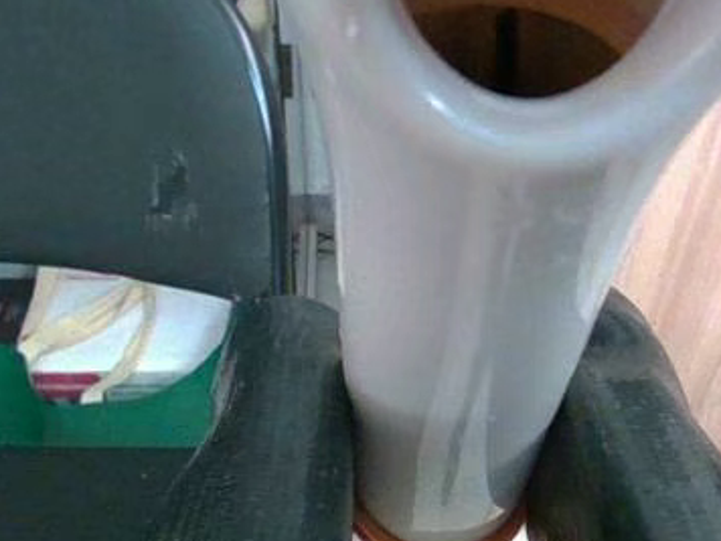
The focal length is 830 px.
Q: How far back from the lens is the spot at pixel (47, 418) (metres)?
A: ~0.845 m
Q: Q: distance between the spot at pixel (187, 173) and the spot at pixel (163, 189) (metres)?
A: ~0.014 m
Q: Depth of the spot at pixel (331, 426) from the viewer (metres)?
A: ~0.074 m
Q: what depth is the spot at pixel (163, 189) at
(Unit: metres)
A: ~0.389 m
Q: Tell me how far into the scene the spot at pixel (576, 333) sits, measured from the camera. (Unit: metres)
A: ~0.064 m
